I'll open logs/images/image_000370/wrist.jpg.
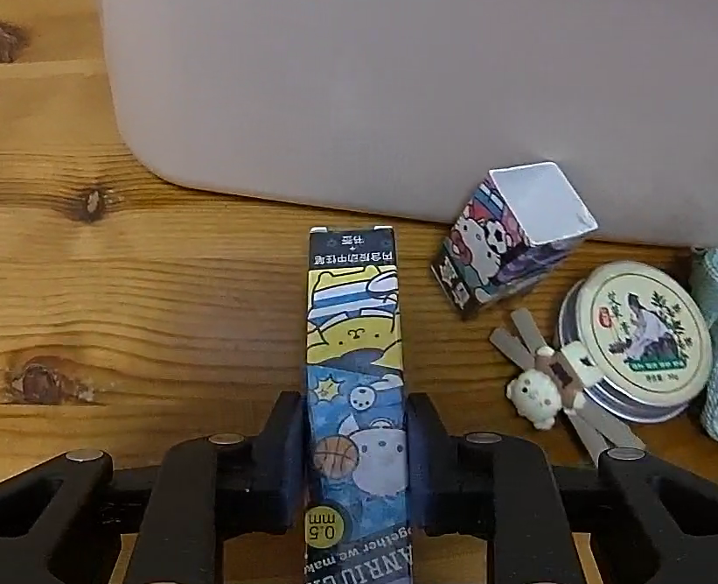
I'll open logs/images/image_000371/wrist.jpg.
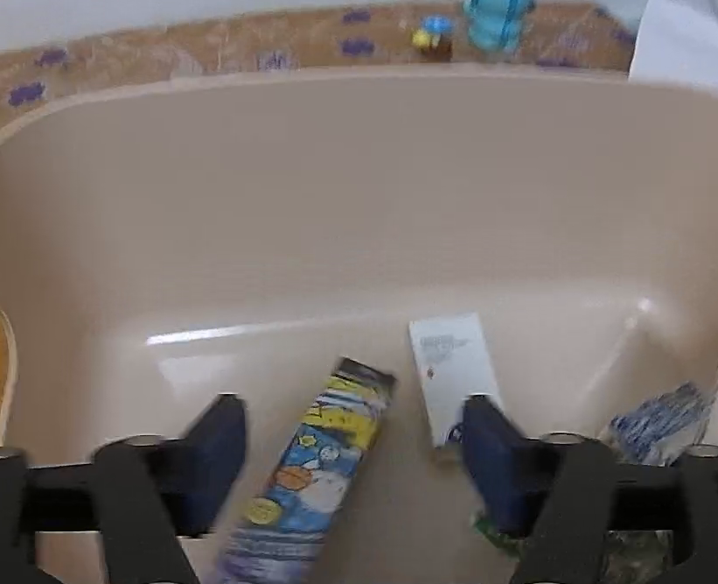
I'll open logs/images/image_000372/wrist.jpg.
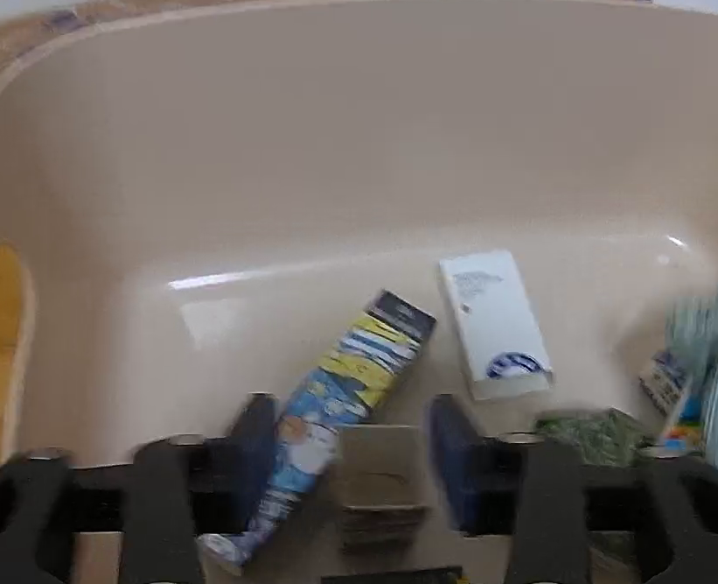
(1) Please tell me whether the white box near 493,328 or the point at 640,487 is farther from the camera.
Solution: white box near 493,328
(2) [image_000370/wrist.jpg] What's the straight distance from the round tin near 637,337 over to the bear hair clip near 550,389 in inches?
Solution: 1.3
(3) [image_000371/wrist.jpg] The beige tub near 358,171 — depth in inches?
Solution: 9.3
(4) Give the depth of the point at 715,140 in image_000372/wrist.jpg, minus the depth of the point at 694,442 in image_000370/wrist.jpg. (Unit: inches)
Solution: 2.0
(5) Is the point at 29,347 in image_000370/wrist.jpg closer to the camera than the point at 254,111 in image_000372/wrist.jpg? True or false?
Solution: true
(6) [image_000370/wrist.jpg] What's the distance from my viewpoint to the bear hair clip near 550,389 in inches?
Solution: 7.2
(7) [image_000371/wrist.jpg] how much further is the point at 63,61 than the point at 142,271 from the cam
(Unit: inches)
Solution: 7.7
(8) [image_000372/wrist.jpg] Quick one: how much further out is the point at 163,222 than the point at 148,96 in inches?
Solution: 1.6
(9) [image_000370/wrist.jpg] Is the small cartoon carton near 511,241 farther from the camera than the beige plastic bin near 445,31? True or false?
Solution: true
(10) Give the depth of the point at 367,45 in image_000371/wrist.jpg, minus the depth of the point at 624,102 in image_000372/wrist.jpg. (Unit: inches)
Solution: 9.1
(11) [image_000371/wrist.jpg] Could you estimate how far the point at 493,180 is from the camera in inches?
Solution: 9.8
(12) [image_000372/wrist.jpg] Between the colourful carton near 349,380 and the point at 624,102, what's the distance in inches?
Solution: 6.1
